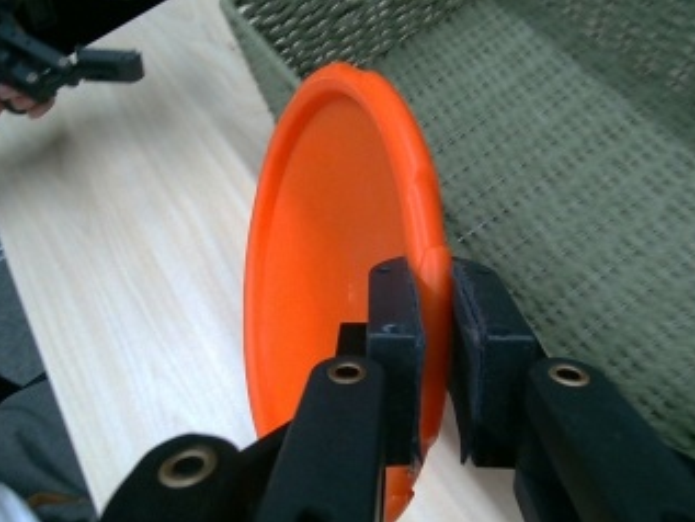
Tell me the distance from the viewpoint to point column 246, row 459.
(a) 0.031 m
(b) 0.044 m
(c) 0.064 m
(c)
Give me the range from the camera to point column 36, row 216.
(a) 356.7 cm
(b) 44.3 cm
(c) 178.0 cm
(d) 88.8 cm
(b)
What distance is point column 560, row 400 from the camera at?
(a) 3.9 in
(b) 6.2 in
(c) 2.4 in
(c)
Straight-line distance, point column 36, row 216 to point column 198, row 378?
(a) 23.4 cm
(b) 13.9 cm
(a)
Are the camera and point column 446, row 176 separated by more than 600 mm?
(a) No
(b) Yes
(a)
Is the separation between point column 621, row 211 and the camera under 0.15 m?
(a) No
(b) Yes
(a)
